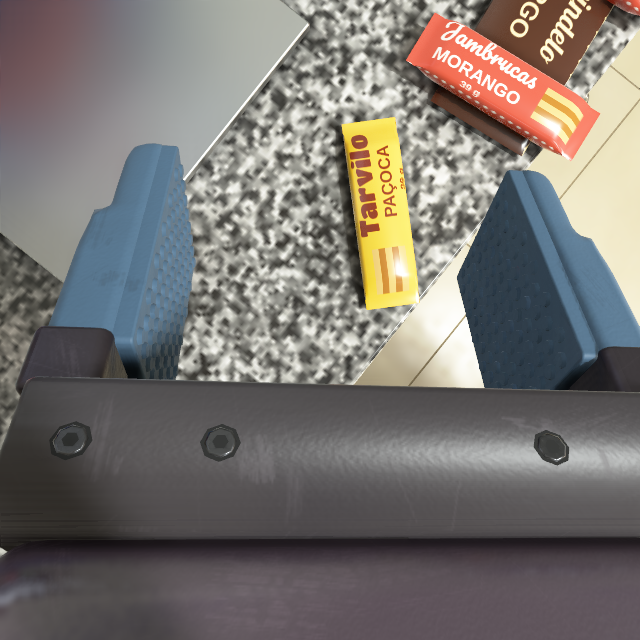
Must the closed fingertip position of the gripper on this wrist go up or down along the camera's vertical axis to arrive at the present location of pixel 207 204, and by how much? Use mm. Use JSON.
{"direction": "up", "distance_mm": 54}

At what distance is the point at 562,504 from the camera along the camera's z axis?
0.06 m

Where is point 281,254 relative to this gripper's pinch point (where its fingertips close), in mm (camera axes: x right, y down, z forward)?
(-31, -20, 219)

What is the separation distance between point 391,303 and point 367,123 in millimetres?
121

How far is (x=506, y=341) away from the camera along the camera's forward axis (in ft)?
0.38

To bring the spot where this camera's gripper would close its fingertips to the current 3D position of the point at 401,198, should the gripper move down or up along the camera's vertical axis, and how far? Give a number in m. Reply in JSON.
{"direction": "up", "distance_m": 0.054}

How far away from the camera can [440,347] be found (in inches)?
48.40

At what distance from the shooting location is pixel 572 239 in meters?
0.10

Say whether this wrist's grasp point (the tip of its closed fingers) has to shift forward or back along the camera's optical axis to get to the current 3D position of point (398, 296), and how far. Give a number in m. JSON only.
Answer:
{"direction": "forward", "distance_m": 0.211}

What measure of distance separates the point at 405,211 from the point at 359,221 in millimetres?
31

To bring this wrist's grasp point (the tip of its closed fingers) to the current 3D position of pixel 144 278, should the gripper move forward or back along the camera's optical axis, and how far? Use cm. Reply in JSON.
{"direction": "back", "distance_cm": 4.2}

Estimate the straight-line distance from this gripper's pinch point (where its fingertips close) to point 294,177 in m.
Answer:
0.23

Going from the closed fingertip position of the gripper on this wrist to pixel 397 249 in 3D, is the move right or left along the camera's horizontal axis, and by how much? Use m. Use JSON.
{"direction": "right", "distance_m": 0.046}

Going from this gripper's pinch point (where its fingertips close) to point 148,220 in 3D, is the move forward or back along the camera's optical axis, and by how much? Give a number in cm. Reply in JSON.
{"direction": "back", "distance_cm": 3.4}

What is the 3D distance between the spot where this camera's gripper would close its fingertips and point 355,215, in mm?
211

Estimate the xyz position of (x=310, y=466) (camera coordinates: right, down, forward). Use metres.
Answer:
(-0.001, 0.018, 0.062)

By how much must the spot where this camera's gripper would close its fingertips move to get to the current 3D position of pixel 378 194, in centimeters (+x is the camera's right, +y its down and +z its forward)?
(3.4, -5.7, 20.3)

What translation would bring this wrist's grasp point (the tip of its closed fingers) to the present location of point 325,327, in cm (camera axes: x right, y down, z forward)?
(-0.1, 3.0, 21.9)

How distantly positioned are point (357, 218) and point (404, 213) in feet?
0.10

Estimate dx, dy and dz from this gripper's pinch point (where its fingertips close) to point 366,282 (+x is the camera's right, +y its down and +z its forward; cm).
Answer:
(2.6, 0.1, 20.5)
